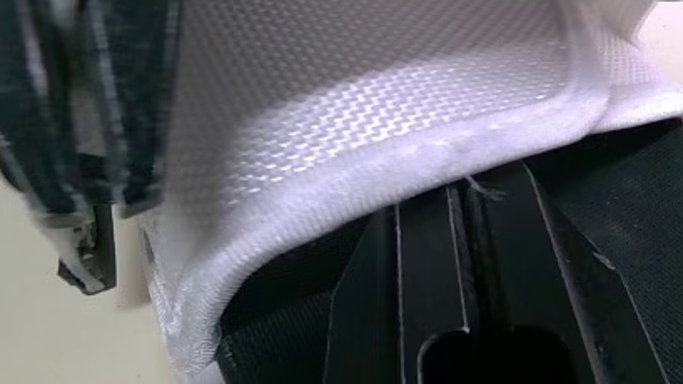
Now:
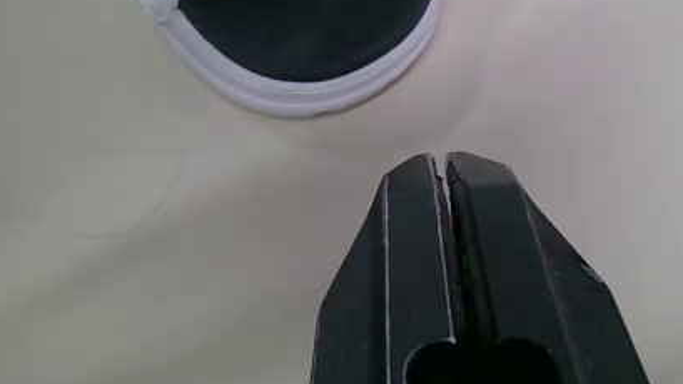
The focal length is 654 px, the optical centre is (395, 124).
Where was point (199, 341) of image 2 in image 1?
out of view
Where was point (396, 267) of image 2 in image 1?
on the gripper
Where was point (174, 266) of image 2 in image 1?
out of view
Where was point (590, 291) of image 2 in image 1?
on the gripper
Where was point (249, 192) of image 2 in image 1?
out of view
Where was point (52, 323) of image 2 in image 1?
out of view
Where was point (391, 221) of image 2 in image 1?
on the gripper
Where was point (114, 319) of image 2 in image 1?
out of view
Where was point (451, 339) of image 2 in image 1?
on the gripper
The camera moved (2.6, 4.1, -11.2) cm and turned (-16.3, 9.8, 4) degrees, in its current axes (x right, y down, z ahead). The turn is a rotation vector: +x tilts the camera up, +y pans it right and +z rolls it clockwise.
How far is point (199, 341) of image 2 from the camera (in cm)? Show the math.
Match in image 1: out of view, so can't triangulate
Estimated depth ≈ 14.9 cm
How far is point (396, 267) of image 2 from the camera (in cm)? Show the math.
Match in image 1: it moves with the camera, so can't triangulate
Estimated depth ≈ 6.9 cm
